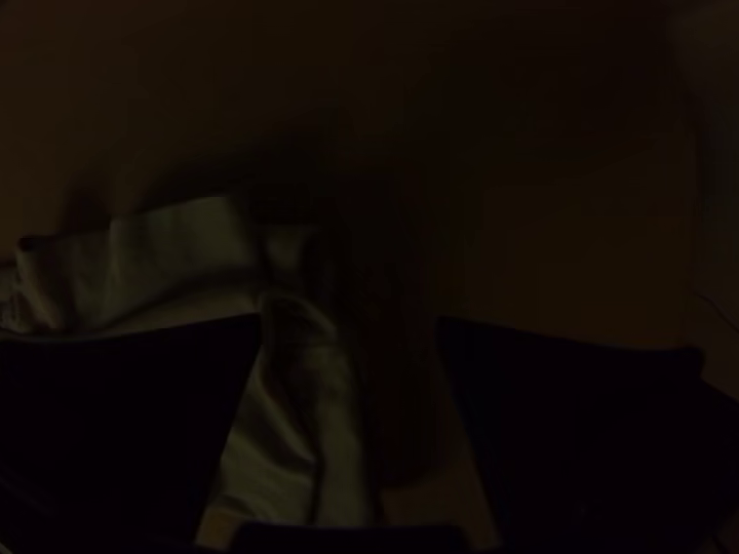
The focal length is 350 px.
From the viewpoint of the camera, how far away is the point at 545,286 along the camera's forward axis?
0.592 feet

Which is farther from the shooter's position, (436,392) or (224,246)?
(436,392)

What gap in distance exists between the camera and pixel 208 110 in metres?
0.14

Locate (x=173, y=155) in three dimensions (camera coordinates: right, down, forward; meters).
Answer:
(-0.093, -0.056, 0.142)

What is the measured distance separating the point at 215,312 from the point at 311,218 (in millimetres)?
65

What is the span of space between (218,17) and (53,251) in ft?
0.52

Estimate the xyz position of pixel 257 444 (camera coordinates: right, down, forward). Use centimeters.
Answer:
(-4.4, 6.9, 12.6)

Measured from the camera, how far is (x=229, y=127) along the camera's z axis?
142 millimetres

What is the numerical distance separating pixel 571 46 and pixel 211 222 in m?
0.21

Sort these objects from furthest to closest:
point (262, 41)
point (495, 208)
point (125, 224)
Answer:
point (495, 208) → point (262, 41) → point (125, 224)

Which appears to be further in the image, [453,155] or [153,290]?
[453,155]

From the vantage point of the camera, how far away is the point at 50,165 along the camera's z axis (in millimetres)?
133

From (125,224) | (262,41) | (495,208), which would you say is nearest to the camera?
(125,224)

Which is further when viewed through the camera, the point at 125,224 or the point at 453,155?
the point at 453,155

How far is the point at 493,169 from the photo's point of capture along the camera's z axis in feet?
0.53

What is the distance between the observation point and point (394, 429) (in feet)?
0.64

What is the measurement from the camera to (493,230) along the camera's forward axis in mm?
169

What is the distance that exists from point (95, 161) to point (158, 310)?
0.328 ft

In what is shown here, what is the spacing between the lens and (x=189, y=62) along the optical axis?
0.429ft

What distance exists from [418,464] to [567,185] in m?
0.19

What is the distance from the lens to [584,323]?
7.54 inches

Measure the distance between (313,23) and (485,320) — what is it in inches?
6.87

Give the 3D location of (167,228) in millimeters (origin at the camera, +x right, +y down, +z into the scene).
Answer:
(-71, -16, 109)
